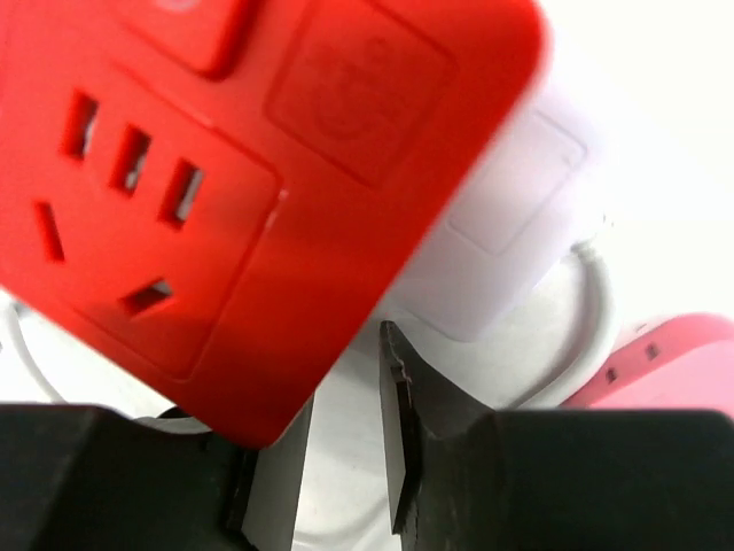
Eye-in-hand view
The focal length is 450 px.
Query: Is the spot at pixel (273, 332) nearer to the camera than the spot at pixel (536, 165), or the other way round?
Result: the spot at pixel (273, 332)
Query: How much distance lies between the spot at pixel (360, 513) and the spot at pixel (124, 330), point to point, in mm?
Result: ~160 millimeters
Query: Would the spot at pixel (360, 513) be more than 80 millimeters from the camera in this shot?
Result: yes
